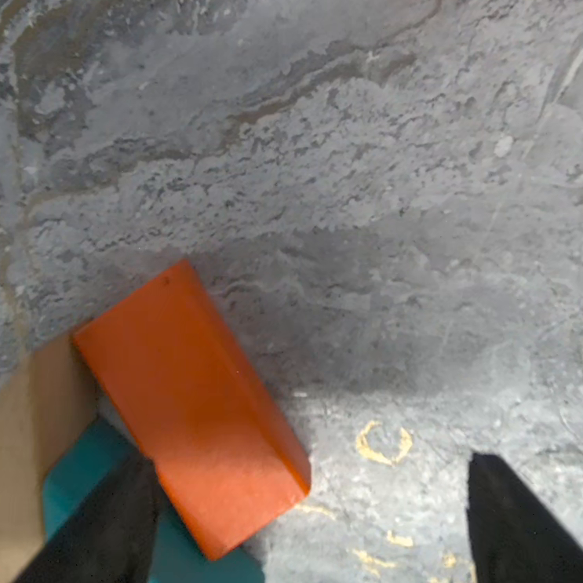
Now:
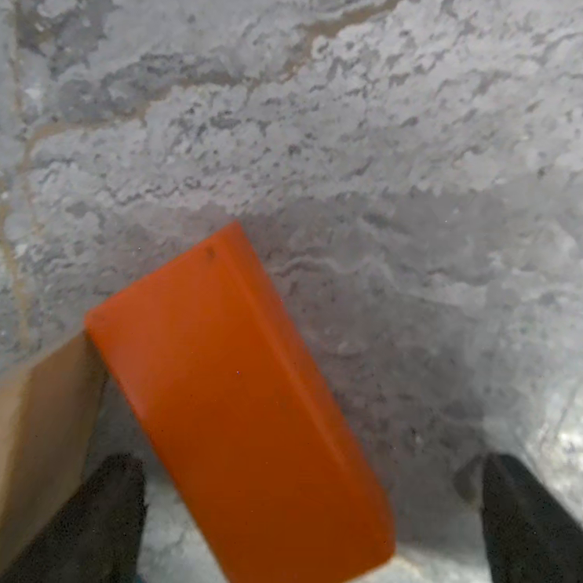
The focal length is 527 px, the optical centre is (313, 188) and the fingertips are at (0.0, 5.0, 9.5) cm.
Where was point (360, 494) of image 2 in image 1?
[289, 458]
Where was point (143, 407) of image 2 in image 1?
[124, 405]
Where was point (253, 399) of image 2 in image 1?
[206, 393]
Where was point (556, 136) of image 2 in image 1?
[409, 187]
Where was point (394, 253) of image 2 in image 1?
[304, 275]
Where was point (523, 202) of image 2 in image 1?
[391, 233]
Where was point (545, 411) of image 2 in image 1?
[417, 382]
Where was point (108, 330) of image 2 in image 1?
[94, 348]
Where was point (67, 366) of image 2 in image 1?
[65, 378]
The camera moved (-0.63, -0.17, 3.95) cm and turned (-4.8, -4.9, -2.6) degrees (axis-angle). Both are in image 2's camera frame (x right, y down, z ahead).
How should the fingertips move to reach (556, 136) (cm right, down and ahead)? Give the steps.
Match in image 1: (409, 187)
Lens distortion: small
With the camera's turn undone = (409, 187) rotated by (4.8, 4.9, 2.6) degrees = (458, 148)
Shift in x = 458 - 556 = -98 px
Pixels from centre = 458 - 313 = 145 px
Depth = (focal length × move right - pixels from centre × move ahead) / shift = (527 × (-0.63) - 145 × 3.95) / (-98) = (-332.01 - 572.75) / (-98) = -904.76 / (-98) = 9.2 cm
Right of the camera = (x - centre x) × depth / focal length = (556 - 313) × 9.2 / 527 = 4.2 cm
Down from the camera = (y - centre y) × depth / focal length = (136 - 188) × 9.2 / 527 = -0.9 cm
From the fingertips = (right, down, depth) - fingertips = (4.2, -0.9, 9.2) - (0.0, 5.0, 9.5) = (4.2, -5.9, -0.3) cm
If I closed now, would that point be between the fingertips? no
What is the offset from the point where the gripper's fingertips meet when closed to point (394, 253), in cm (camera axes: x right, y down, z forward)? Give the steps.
Match in image 1: (304, 275)
Lens distortion: small
With the camera's turn undone = (304, 275) rotated by (4.8, 4.9, 2.6) degrees = (346, 231)
Shift in x = 346 - 394 = -48 px
Pixels from centre = 346 - 313 = 33 px
Depth = (focal length × move right - pixels from centre × move ahead) / shift = (527 × (-0.63) - 33 × 3.95) / (-48) = (-332.01 - 130.35) / (-48) = -462.36 / (-48) = 9.6 cm
Right of the camera = (x - centre x) × depth / focal length = (394 - 313) × 9.6 / 527 = 1.5 cm
Down from the camera = (y - centre y) × depth / focal length = (253 - 188) × 9.6 / 527 = 1.2 cm
From the fingertips = (right, down, depth) - fingertips = (1.5, 1.2, 9.6) - (0.0, 5.0, 9.5) = (1.5, -3.8, 0.1) cm
If I closed now, would that point be between the fingertips? no
